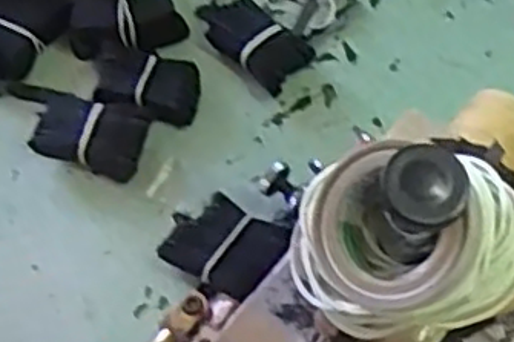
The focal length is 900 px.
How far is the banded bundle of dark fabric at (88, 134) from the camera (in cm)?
60.3
